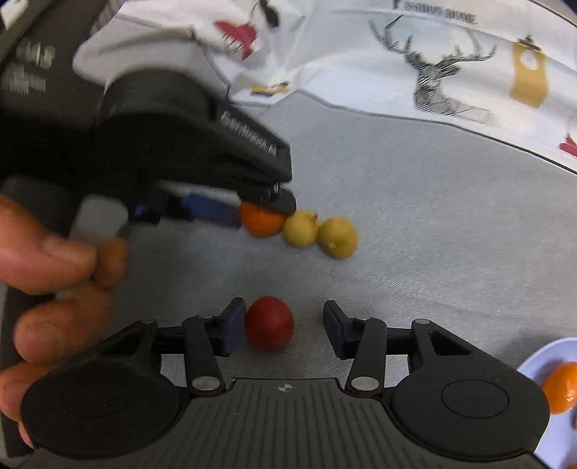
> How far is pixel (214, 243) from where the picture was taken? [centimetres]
21
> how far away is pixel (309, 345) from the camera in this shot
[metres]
0.16
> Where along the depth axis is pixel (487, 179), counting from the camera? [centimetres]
21
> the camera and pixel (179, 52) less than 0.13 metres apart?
No
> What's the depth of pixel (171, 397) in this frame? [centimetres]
5
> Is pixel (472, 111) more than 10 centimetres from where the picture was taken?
Yes
